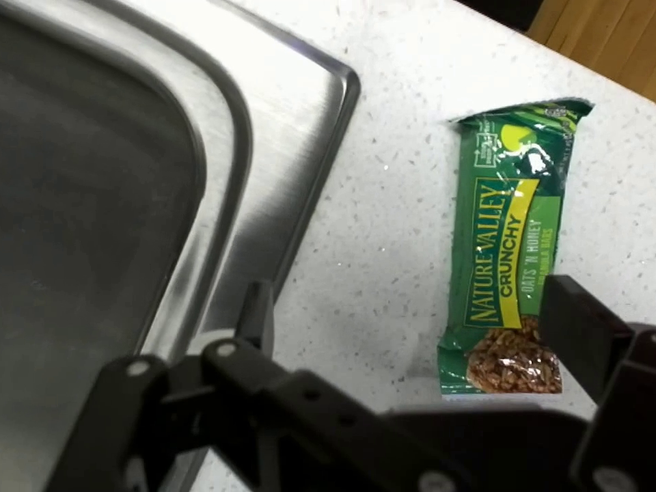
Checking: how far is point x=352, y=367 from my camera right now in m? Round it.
About 0.25 m.
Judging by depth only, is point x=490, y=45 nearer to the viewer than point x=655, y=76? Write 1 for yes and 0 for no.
1
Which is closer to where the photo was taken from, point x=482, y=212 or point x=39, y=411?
Point x=482, y=212, I think.
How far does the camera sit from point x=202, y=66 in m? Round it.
Its depth is about 0.21 m.
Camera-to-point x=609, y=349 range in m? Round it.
Point x=609, y=349 sits about 0.12 m away.
